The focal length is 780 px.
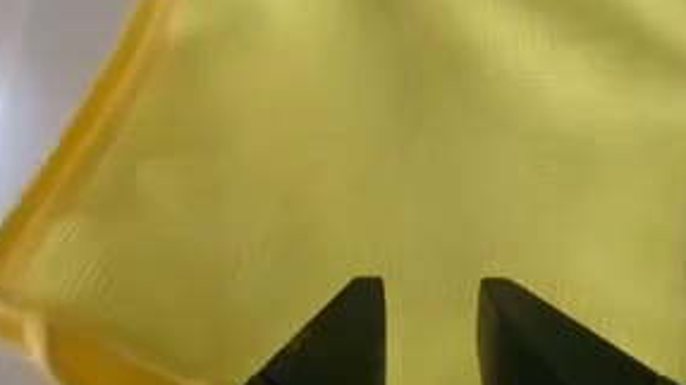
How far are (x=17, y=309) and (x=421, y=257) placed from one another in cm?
9.5

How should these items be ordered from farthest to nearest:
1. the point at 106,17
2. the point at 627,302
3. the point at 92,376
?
1. the point at 106,17
2. the point at 92,376
3. the point at 627,302

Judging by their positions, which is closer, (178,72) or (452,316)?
(452,316)

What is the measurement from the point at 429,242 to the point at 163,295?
6.0cm

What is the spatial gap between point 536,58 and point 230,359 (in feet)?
0.305

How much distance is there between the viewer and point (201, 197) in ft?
0.588

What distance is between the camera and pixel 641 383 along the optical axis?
2.83 inches

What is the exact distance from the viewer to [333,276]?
16.6cm

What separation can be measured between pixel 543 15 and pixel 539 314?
99 millimetres

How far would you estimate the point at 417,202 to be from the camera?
166mm

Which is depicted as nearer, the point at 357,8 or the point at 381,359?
the point at 381,359

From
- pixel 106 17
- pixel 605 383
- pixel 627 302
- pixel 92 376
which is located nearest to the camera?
pixel 605 383

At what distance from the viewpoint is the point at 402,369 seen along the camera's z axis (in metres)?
0.157

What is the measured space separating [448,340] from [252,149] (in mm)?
63

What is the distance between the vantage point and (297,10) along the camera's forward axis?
0.620ft

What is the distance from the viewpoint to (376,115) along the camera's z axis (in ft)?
0.573

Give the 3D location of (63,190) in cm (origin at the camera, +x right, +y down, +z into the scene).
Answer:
(-6.9, -0.1, 19.3)

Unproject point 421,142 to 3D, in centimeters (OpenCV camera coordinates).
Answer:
(1.8, -1.1, 17.0)

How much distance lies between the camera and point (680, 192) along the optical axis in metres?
0.151

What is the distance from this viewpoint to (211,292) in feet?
0.559

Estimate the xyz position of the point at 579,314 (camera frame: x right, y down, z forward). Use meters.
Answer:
(0.047, 0.024, 0.150)

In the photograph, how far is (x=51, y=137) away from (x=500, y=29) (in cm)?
13.2

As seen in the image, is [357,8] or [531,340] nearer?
[531,340]
